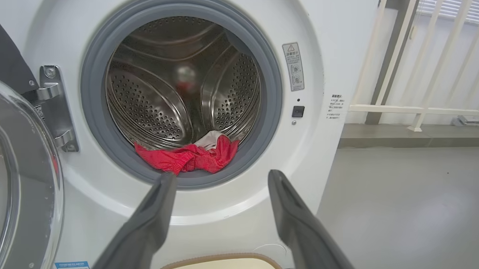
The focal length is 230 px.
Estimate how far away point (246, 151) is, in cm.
47.5
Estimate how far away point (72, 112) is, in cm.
36.9
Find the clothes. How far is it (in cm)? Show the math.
Location: (186, 156)
Edges: (144, 160), (236, 151)
Apparent span = sqrt((236 - 144)^2 + (160 - 151)^2) = 92 px
Real span ≈ 19.5 cm
Depth = focal length * real span / apparent span = 230 * 19.5 / 92 = 48.8 cm
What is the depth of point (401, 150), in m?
1.50
